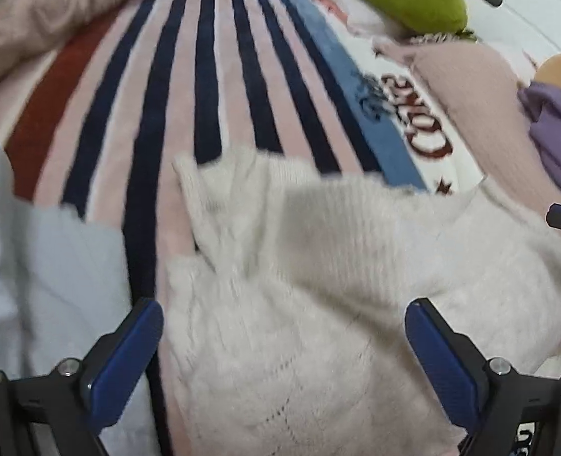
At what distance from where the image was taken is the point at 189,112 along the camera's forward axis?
0.350 meters

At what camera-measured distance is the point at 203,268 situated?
9.09 inches

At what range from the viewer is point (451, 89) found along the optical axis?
19.35 inches

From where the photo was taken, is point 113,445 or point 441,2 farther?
point 441,2

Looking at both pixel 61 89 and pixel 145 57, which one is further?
pixel 145 57

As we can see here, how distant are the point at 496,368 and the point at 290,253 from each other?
0.158 meters

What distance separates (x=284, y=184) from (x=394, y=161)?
22.5cm

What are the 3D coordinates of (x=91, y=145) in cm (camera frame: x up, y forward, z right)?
(8.7, 28.5, -20.7)

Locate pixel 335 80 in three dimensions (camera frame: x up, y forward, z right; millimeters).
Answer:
(246, 474, 91)

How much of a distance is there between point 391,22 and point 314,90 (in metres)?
0.420

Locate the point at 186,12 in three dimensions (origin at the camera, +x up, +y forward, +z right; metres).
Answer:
(0.448, 0.517, -0.199)

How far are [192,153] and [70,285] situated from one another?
0.192 metres

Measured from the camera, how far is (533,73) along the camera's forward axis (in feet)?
1.680

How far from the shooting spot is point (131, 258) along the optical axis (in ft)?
0.781

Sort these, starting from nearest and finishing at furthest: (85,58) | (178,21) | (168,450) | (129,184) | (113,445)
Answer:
(113,445), (168,450), (129,184), (85,58), (178,21)

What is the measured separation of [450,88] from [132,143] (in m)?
0.554

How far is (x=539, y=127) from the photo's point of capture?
0.408 m

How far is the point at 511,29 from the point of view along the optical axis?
22.66 inches

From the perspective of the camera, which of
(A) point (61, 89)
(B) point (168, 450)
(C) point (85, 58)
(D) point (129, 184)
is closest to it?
(B) point (168, 450)

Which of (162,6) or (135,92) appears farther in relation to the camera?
(162,6)

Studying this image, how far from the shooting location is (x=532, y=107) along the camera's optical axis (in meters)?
0.442

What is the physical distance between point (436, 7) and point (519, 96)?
28.1 cm

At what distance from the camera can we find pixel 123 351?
0.080 meters
